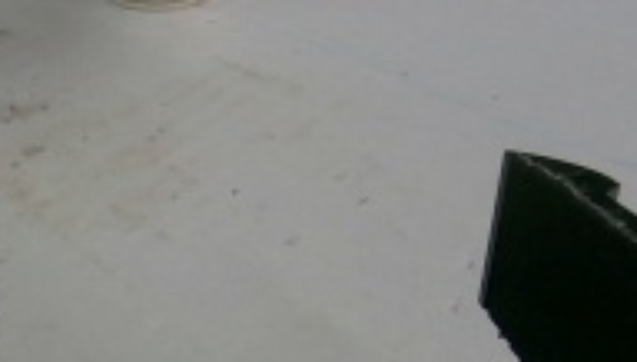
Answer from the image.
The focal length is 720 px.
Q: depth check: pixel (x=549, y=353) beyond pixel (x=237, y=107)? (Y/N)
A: N
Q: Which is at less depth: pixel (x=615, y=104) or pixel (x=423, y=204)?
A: pixel (x=423, y=204)
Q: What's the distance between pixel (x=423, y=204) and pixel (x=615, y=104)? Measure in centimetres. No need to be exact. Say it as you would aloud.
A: ten centimetres
